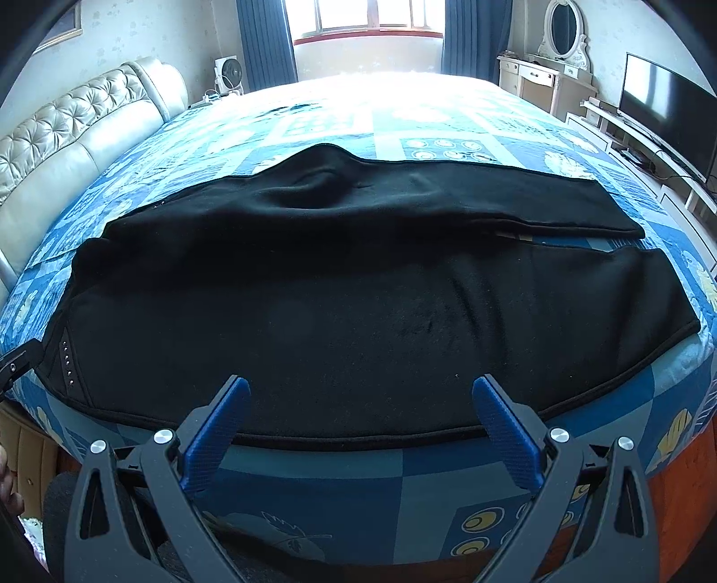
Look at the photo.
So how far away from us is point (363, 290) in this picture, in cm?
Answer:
Approximately 19.1cm
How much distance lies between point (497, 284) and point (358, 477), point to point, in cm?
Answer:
Approximately 15.6cm
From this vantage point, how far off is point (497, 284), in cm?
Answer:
Approximately 18.2cm
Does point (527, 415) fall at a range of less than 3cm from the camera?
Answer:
No
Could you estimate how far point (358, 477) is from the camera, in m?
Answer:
Approximately 0.123m
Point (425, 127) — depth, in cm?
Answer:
Approximately 43.0cm
